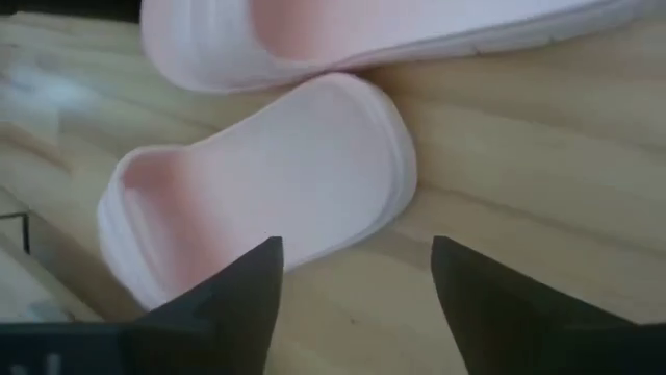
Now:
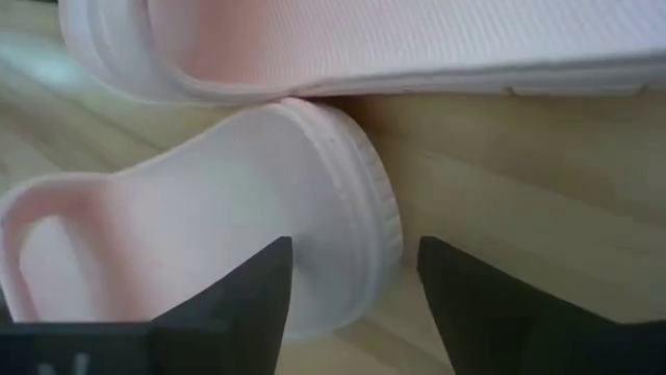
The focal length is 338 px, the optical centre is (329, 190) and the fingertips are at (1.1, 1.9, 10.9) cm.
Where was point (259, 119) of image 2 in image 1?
[316, 89]
